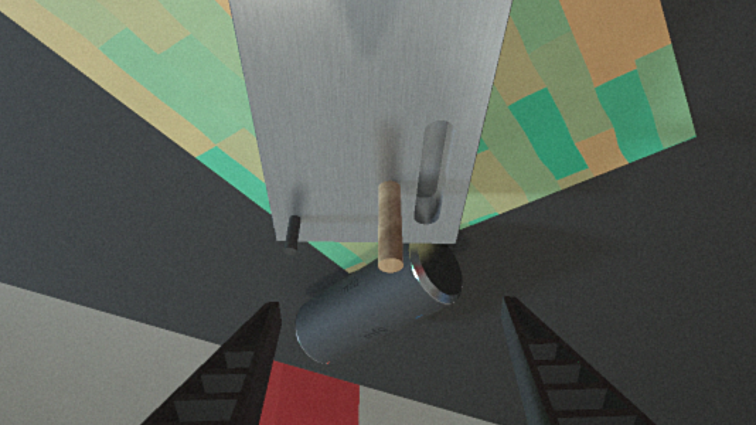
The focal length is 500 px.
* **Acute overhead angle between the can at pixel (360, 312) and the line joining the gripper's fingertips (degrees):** 45
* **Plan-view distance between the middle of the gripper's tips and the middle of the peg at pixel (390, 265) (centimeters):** 6.3
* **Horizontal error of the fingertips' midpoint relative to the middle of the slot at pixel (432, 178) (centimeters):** 6.0
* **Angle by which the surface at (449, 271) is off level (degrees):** 90
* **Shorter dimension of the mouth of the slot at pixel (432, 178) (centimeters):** 1.4
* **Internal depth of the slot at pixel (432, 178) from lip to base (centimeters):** 2.0
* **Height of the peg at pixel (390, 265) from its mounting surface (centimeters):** 4.8
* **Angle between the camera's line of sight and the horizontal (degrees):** 40
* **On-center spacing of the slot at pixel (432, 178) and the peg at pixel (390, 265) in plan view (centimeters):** 2.3
